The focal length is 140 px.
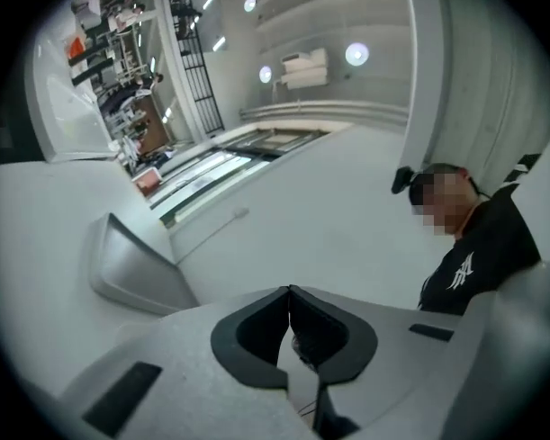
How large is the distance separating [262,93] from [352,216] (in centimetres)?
520.5

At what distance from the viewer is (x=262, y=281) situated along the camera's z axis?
615 millimetres

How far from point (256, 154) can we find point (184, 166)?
1.948 m

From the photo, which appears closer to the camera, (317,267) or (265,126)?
(317,267)

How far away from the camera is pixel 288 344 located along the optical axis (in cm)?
42.2

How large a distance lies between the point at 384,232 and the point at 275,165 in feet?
3.753

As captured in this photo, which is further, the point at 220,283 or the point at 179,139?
the point at 179,139

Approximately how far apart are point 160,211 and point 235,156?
182.5 cm

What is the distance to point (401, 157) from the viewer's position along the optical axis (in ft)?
3.062

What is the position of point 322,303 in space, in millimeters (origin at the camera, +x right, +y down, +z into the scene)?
(30, 54, 76)

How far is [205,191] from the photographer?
6.065 feet

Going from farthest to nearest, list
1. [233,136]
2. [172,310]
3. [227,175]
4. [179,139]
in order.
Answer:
[179,139], [233,136], [227,175], [172,310]

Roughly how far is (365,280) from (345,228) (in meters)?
0.306

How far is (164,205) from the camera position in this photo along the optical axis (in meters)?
1.861

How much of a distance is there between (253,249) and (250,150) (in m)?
2.367

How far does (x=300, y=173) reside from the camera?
119.9cm

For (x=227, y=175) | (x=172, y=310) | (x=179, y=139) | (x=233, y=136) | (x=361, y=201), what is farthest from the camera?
(x=179, y=139)

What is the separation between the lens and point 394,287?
451 mm

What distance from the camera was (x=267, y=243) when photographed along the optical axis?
0.755 meters

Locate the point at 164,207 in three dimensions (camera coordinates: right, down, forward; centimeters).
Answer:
(-173.8, -19.4, 182.1)

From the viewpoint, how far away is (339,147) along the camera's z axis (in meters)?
1.509

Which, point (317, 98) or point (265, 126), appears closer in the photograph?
point (317, 98)

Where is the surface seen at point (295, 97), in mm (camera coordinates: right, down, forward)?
(572, -3678, 3224)
